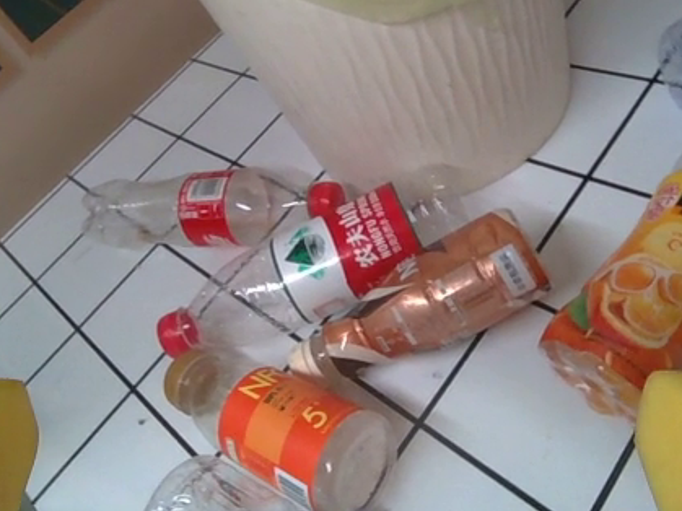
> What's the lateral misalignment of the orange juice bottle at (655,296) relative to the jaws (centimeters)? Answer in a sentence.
That's 15.6cm to the right.
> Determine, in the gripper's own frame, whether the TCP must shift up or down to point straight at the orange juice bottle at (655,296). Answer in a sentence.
In the tool frame, the vertical direction toward the orange juice bottle at (655,296) is down.
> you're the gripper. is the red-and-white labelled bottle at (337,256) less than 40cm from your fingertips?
yep
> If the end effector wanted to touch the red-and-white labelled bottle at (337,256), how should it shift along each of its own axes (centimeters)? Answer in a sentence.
Move the gripper 0.8cm to the right, 15.4cm down and 27.0cm forward.
